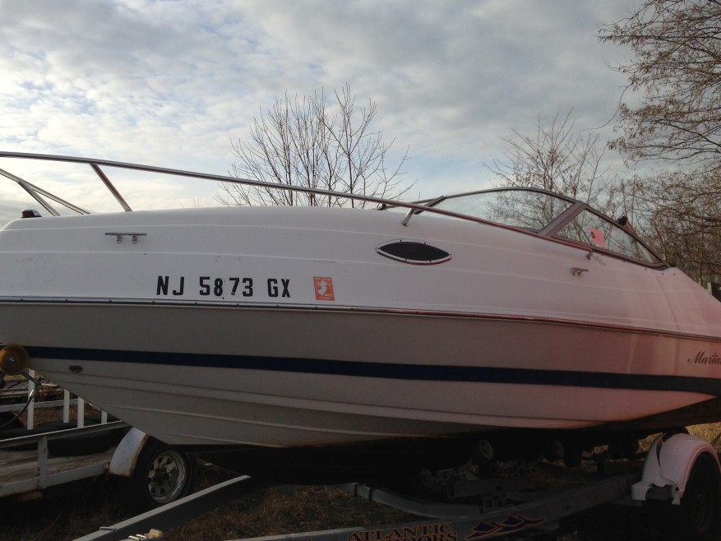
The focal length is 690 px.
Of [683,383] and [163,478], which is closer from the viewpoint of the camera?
[683,383]

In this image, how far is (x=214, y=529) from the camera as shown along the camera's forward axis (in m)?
4.79

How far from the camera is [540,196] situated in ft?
14.0

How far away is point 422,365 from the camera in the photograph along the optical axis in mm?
3188

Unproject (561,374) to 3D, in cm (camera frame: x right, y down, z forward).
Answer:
(105, 54, 359)

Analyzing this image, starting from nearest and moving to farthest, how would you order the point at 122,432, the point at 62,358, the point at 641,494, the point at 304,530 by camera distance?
1. the point at 62,358
2. the point at 641,494
3. the point at 304,530
4. the point at 122,432

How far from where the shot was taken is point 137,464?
4998mm

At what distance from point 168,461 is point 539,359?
10.7 feet

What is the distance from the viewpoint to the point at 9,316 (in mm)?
2860

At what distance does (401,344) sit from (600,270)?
1501 millimetres

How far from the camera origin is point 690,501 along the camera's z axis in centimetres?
426

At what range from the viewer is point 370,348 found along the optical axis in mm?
3068

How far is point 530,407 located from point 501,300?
62cm

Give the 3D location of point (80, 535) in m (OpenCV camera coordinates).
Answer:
(-1.96, 1.86, 4.78)

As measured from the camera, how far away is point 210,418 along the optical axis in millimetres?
3125

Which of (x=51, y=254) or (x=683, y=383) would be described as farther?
(x=683, y=383)

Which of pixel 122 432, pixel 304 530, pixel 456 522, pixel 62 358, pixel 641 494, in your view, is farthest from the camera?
pixel 122 432

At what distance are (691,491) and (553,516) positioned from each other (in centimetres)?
112

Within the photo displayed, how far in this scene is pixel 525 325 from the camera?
133 inches

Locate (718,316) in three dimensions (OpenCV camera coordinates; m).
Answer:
(2.46, 0.31, 4.74)

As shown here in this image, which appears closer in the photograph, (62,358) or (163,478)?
(62,358)

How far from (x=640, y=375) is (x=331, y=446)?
1.93 m

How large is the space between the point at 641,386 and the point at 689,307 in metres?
0.78
